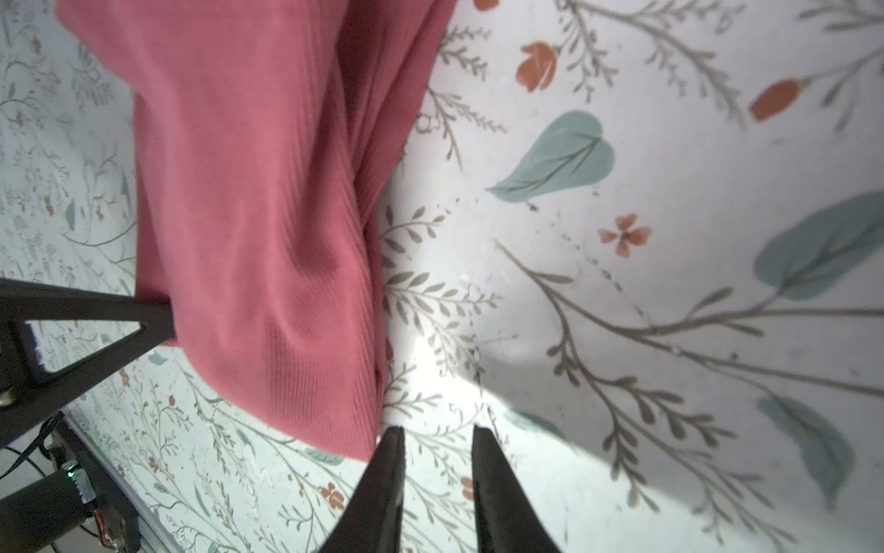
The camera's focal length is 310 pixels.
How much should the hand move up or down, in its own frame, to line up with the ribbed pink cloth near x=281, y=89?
3.6 inches up

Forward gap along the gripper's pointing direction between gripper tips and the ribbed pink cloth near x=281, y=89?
roughly 1.6 inches

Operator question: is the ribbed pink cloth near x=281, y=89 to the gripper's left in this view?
yes

